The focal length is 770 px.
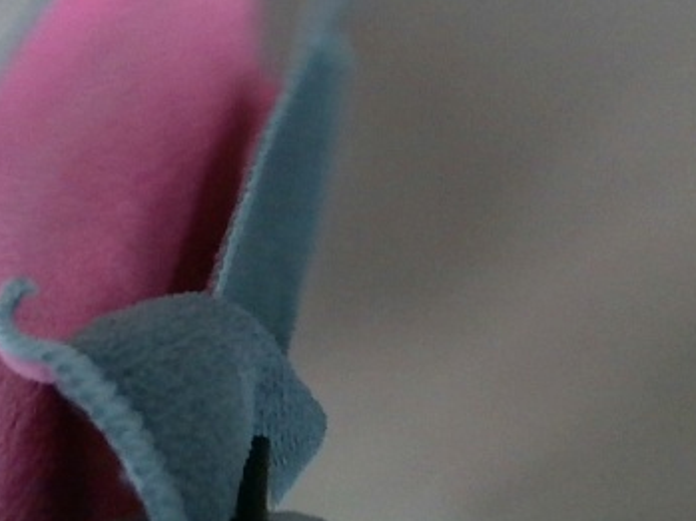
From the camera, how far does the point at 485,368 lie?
0.55m

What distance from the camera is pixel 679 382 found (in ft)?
1.83

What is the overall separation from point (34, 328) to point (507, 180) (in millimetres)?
292

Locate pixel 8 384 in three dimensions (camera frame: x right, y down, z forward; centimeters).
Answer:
(-7.4, 2.7, 16.6)

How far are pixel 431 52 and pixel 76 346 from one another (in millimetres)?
311

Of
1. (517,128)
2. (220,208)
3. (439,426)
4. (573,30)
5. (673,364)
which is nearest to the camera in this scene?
(220,208)

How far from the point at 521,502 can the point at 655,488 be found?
10.1 centimetres

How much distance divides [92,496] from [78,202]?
13.0cm

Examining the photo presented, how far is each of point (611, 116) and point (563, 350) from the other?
17.6cm

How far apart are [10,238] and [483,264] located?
0.30 meters

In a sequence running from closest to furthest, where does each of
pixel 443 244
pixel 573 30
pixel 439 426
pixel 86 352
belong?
pixel 86 352 < pixel 573 30 < pixel 443 244 < pixel 439 426

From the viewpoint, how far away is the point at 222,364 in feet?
0.47

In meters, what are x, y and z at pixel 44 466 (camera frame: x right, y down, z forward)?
(-0.064, 0.043, 0.162)

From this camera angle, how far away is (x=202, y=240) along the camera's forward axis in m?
0.27

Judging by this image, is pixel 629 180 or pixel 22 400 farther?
pixel 629 180

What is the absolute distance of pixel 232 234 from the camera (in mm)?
235

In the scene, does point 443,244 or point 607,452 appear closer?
point 443,244

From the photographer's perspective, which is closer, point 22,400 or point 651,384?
point 22,400

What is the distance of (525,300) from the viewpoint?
508mm

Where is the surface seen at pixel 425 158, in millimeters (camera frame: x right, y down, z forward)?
(43, -58, 440)

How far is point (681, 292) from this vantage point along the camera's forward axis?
0.51 meters

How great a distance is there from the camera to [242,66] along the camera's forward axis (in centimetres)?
32.9

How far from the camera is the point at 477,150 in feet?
1.43
